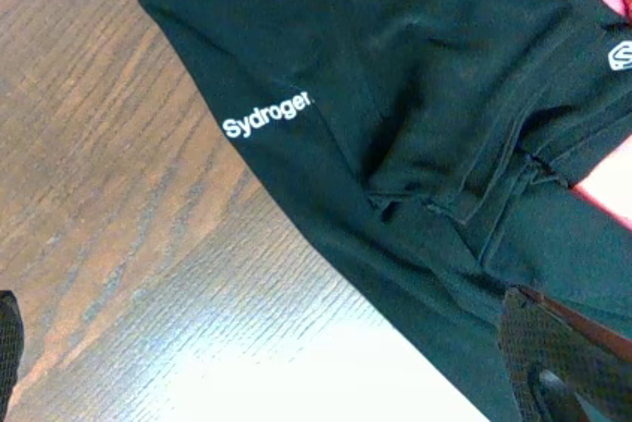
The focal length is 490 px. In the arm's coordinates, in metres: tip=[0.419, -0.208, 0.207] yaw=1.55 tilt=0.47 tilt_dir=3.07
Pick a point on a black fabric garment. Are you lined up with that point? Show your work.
Black fabric garment: at (401, 50)
Spot straight below the gripper: (248, 220)
Error right in the image ≈ 0.093 m
Error up in the image ≈ 0.106 m
Image right, in the arm's axes = (cos(yaw), sin(yaw)) = (cos(1.55), sin(1.55)) = (0.021, 1.000)
Image up, in the arm's axes = (-sin(yaw), cos(yaw)) = (-1.000, 0.021)
Move = error right · image right + error up · image up = 0.093 · (0.021, 1.000) + 0.106 · (-1.000, 0.021) = (-0.104, 0.095) m
Target = tip + move = (0.419, -0.208) + (-0.104, 0.095) = (0.315, -0.113) m
Length of the move = √((-0.104)² + 0.095²) = 0.141 m
Lined up (within 0.02 m)? 0.141 ≥ 0.02, so no
